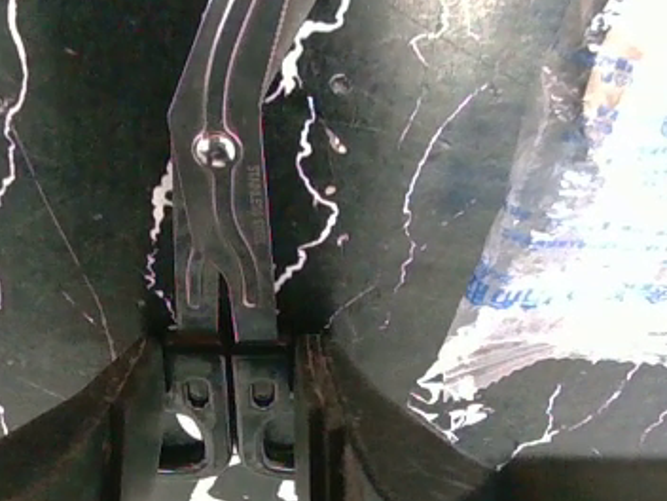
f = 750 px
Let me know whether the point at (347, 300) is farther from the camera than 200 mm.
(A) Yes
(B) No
B
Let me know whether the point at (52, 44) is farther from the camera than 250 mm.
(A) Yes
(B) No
B
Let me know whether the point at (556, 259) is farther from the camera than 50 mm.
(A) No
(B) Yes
B
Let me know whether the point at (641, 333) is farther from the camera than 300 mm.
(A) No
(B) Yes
A
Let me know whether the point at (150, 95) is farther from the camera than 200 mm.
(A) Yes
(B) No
B
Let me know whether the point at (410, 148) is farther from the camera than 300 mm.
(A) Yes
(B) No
B
